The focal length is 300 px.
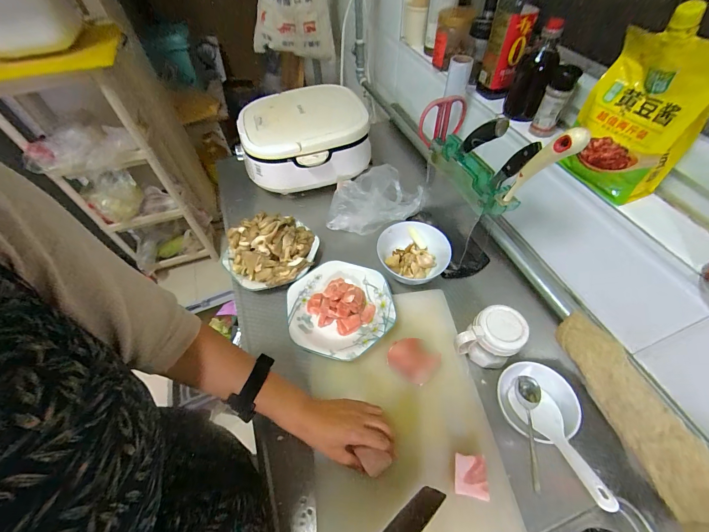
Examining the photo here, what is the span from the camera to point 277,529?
1.371 feet

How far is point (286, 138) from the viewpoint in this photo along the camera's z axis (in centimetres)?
70.7

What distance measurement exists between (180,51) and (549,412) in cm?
205.2

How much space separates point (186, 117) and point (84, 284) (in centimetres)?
152.5

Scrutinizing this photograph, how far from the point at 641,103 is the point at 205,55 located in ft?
8.048

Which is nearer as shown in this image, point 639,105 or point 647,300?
point 639,105

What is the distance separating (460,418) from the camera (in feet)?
1.566

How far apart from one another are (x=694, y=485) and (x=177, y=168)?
6.144 ft

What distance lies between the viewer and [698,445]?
0.360 metres

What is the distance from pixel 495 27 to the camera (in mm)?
564

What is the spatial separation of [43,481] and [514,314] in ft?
1.715

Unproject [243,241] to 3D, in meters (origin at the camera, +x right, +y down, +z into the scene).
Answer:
(-0.223, -0.049, 0.615)

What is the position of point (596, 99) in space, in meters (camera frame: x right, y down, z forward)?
(0.332, -0.228, 0.417)

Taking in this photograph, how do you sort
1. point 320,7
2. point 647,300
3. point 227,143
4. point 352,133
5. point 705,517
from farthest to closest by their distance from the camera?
point 227,143
point 320,7
point 352,133
point 647,300
point 705,517

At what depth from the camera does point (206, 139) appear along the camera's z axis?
5.490ft

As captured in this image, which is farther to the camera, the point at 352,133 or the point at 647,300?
the point at 352,133

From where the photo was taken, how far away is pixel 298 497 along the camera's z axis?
44.3 centimetres

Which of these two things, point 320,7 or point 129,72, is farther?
point 129,72

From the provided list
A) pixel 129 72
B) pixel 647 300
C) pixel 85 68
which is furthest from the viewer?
pixel 129 72

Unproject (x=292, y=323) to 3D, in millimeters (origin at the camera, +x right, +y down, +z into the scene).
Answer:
(-114, 105, 558)

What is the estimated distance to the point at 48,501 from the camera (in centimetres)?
15.6

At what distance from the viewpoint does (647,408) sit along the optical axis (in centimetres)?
38.9

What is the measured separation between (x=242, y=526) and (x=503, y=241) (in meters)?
0.574
